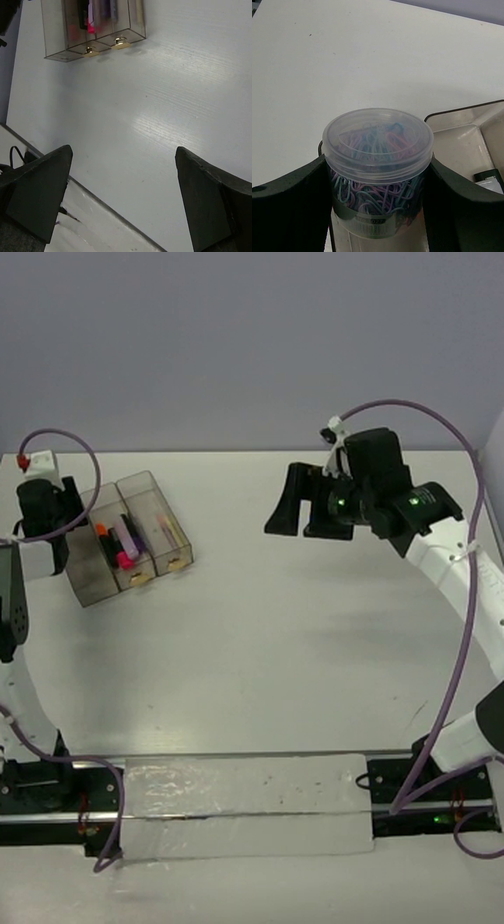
(1) Distance between end-effector fingertips and the containers @ (467, 139) (mm)? A rough figure will do. Number only.
Solution: 110
(2) Checking alignment with the white label @ (490, 179): does the arm go left or right?
Solution: right
